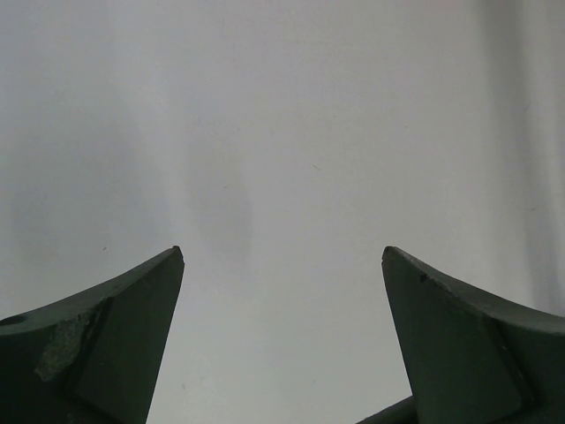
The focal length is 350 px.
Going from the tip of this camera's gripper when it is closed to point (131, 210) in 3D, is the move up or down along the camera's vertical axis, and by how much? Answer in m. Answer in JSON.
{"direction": "up", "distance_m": 0.021}

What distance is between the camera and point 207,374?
10.95 inches

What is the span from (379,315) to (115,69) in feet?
1.054

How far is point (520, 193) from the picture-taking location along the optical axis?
451 millimetres

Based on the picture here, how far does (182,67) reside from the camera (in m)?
0.273

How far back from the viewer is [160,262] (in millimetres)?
125

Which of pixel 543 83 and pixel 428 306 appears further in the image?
pixel 543 83

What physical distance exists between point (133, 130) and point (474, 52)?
40.1cm

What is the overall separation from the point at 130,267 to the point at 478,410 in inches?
9.39

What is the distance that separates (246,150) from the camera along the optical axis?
11.57 inches

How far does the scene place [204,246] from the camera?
0.278 meters

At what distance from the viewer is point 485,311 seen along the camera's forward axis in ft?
0.260

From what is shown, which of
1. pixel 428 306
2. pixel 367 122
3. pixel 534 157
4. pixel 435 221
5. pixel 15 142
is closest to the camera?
pixel 428 306

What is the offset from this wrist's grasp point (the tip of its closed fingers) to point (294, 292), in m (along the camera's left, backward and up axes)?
(-0.010, -0.162, -0.053)

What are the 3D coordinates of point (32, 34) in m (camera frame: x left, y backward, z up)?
(0.171, -0.231, 0.122)

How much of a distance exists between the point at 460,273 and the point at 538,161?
211 mm

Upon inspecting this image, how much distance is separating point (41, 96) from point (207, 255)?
16.1 centimetres

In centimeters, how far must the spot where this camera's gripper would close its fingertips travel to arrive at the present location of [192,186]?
15.0

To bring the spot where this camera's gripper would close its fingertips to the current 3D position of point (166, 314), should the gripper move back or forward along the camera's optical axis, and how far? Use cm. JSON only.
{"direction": "back", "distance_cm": 2.0}

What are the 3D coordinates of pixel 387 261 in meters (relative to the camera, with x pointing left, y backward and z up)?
(-0.043, -0.146, -0.020)

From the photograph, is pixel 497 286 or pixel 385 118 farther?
pixel 497 286

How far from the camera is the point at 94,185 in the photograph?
0.806 ft

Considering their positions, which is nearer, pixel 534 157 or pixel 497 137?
pixel 497 137

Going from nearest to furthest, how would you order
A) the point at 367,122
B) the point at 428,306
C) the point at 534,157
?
1. the point at 428,306
2. the point at 367,122
3. the point at 534,157

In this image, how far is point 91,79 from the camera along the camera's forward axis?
0.806ft

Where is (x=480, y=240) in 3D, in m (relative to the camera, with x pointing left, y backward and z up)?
(-0.238, -0.418, -0.032)

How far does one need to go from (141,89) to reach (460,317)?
0.262m
